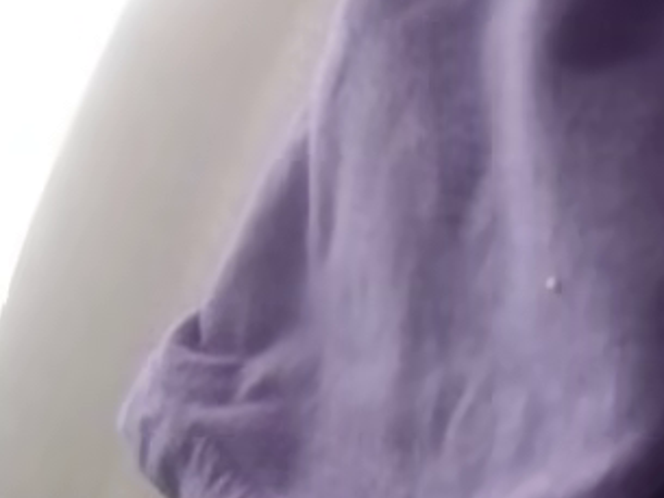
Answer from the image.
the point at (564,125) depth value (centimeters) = 11
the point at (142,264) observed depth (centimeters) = 23
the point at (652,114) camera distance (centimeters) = 11
